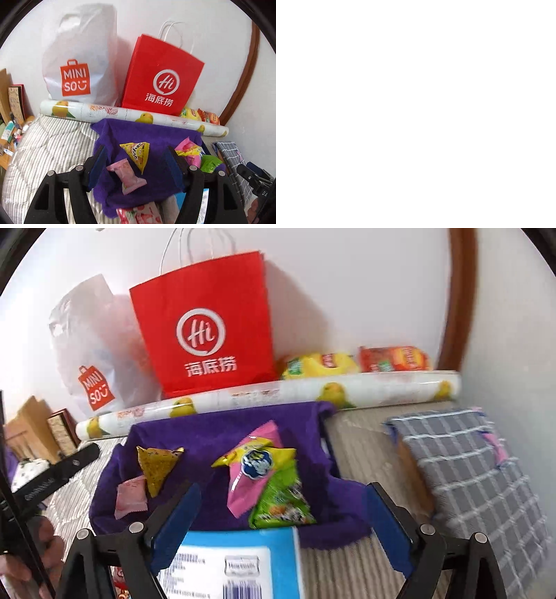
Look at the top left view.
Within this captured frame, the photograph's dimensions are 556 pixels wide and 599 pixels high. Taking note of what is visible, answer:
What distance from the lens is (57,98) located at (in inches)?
9.72

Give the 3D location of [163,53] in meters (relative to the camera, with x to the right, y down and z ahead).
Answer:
(0.074, -0.183, 0.241)

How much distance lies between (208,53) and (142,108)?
15.94 inches

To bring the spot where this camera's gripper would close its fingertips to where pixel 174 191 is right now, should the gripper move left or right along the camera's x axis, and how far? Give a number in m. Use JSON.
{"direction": "right", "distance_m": 0.071}

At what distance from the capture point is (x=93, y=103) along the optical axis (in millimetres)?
280

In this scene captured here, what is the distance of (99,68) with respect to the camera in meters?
0.229

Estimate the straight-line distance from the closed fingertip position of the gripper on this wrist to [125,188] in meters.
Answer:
0.088

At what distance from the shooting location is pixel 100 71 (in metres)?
0.233

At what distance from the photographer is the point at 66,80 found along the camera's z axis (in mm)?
230

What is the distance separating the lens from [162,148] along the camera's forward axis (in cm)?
28.7

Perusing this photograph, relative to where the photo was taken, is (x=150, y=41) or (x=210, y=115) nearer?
(x=150, y=41)

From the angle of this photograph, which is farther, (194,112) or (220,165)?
(194,112)

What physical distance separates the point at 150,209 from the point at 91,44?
14.03 inches

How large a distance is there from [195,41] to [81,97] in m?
0.473

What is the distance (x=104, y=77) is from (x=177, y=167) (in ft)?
0.844

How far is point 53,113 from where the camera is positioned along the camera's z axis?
23.7cm

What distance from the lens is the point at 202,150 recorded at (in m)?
0.313

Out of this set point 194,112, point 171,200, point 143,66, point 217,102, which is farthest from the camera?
point 217,102

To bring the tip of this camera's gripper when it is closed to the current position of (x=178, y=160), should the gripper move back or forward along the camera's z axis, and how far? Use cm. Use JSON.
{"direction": "back", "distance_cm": 4.8}

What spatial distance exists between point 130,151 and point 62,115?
21.5cm

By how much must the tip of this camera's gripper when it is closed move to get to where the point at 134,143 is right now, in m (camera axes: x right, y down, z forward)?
(-0.004, 0.019, 0.101)

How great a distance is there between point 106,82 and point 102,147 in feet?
0.707

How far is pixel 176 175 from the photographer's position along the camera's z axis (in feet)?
0.244

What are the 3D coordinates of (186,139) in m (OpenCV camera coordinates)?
(0.157, 0.061, 0.304)

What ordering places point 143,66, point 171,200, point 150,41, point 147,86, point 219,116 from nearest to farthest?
point 171,200
point 150,41
point 143,66
point 147,86
point 219,116

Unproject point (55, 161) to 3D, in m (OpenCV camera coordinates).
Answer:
(-0.177, 0.092, 0.170)

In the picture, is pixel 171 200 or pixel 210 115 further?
pixel 210 115
